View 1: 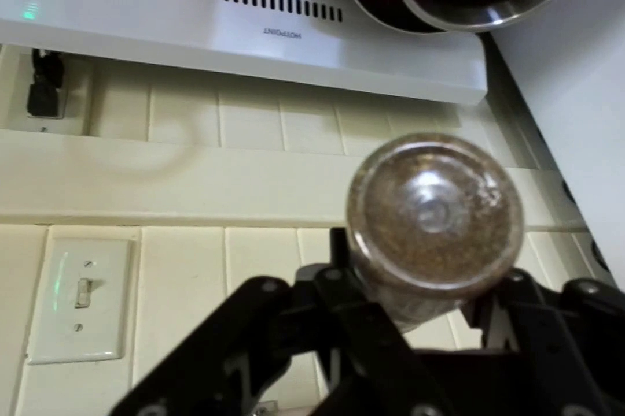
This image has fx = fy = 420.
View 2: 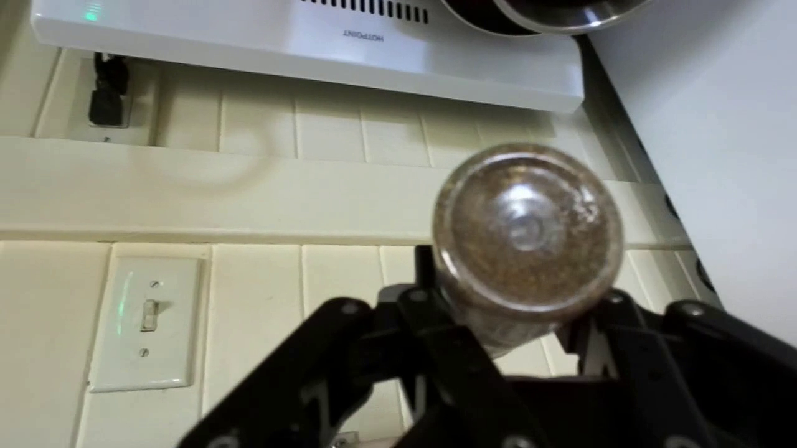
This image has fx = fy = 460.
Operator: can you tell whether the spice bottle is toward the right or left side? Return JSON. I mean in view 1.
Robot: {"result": "right"}
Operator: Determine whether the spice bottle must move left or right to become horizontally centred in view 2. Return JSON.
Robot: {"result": "left"}
